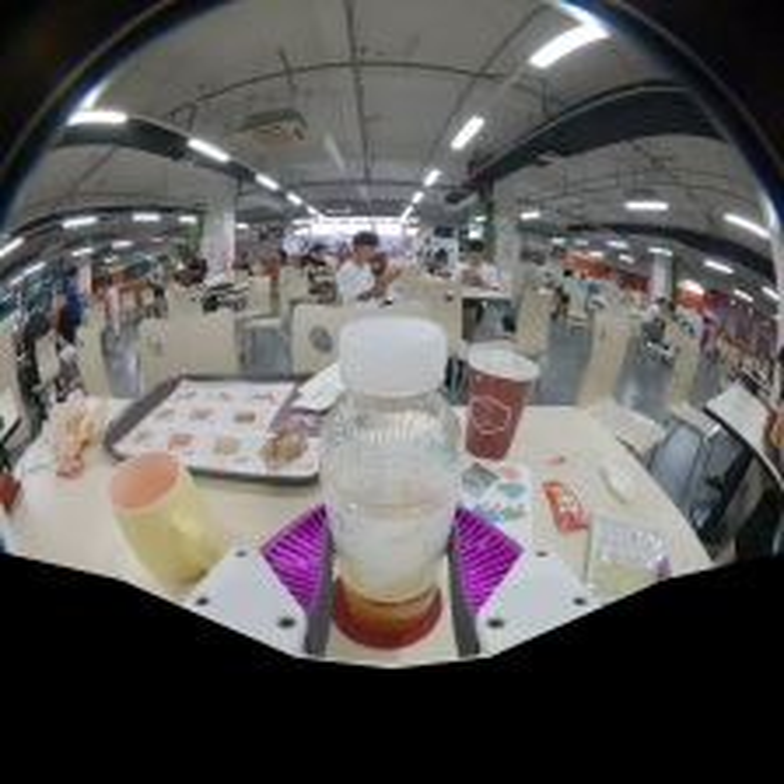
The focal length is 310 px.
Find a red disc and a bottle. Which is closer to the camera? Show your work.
Red disc: pixel (341, 617), depth ≈ 18.1 cm
Bottle: pixel (390, 446), depth ≈ 9.3 cm
Compare the depths: 9.3 < 18.1
Closer to the camera: bottle
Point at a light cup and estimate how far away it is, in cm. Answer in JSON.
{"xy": [159, 509], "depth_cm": 15.8}
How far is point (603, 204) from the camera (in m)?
4.53
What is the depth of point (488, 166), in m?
4.38
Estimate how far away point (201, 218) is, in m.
5.49
